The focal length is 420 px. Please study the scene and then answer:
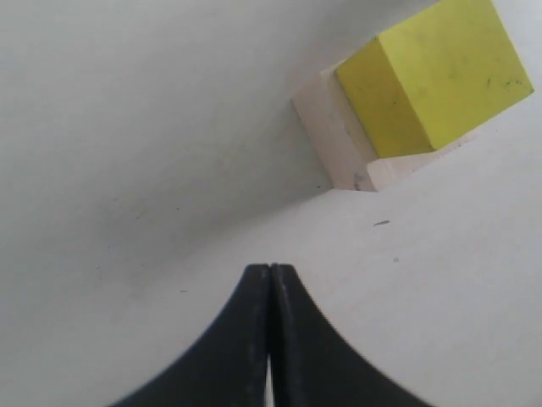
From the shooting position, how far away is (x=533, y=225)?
35.9 centimetres

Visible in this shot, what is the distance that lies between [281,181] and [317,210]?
3.7 cm

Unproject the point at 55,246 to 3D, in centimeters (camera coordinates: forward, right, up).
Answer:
(29.5, -15.0, -4.3)

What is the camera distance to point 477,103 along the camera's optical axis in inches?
7.66

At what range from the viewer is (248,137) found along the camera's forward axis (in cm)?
31.6

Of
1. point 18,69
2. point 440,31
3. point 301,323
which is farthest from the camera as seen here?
point 18,69

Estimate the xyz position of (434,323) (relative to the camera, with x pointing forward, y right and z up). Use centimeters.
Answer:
(34.5, 13.5, -11.4)

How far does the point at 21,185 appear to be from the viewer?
29.0cm

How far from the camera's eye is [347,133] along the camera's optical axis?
0.805 ft

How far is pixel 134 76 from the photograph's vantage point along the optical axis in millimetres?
302

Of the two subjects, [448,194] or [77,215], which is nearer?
[77,215]

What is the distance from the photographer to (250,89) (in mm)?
316

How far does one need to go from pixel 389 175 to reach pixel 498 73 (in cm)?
8.0

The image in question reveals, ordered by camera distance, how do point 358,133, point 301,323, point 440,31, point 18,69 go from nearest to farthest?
point 301,323, point 440,31, point 358,133, point 18,69

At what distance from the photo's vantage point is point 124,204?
11.88 inches

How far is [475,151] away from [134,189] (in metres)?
0.27

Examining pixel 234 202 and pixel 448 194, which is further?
pixel 448 194

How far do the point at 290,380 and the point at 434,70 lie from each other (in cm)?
16.5

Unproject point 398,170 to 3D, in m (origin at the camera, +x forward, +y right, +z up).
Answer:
(0.252, 0.078, 0.008)

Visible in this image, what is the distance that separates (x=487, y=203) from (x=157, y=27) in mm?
297

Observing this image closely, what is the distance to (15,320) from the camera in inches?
11.46

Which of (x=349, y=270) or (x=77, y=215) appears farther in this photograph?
(x=349, y=270)

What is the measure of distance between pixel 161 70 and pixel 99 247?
0.13 m
